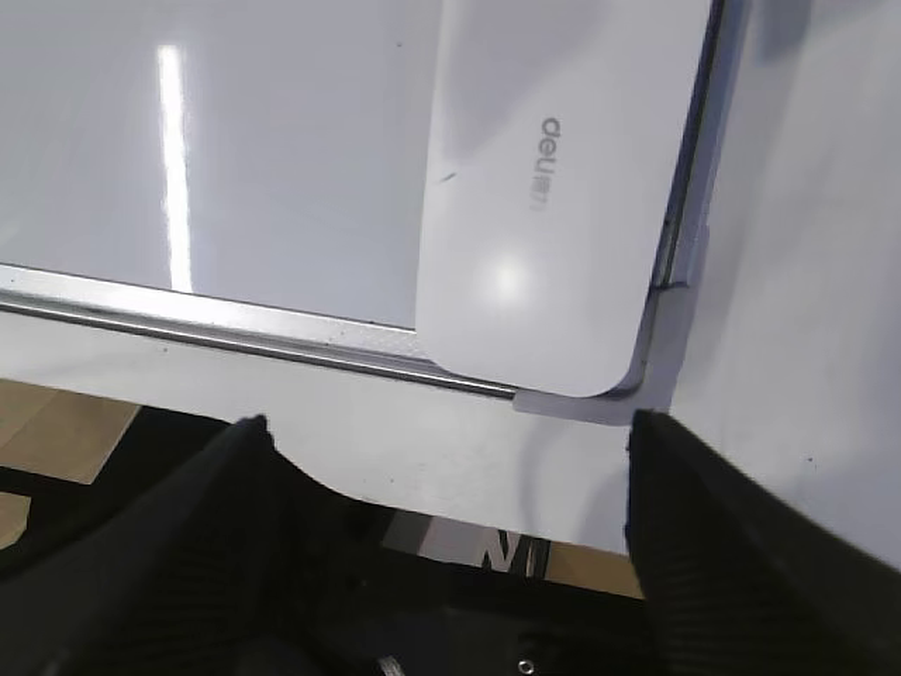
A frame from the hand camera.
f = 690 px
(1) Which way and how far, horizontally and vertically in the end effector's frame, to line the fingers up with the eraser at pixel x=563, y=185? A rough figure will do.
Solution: Right by 3cm, up by 3cm
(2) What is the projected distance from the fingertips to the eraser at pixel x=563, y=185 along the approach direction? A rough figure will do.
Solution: Approx. 7cm
